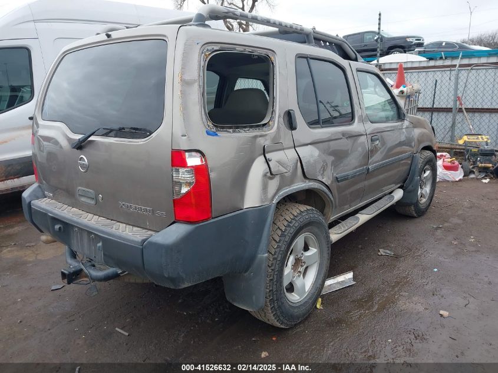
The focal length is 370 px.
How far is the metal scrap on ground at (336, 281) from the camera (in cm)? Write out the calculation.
Opposite edges: (321, 293), (355, 282)
True size ≈ 33.0 cm
Size in the image = sqrt((355 - 321)^2 + (293 - 282)^2) = 36 px
Distance from the camera = focal length * true size / size in the image = 370 * 33.0 / 36 = 339.2 cm
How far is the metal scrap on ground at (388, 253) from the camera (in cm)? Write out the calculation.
Opposite edges: (377, 252), (399, 255)
True size ≈ 23.9 cm
Size in the image = sqrt((399 - 377)^2 + (255 - 252)^2) = 22 px
Distance from the camera = focal length * true size / size in the image = 370 * 23.9 / 22 = 402.0 cm
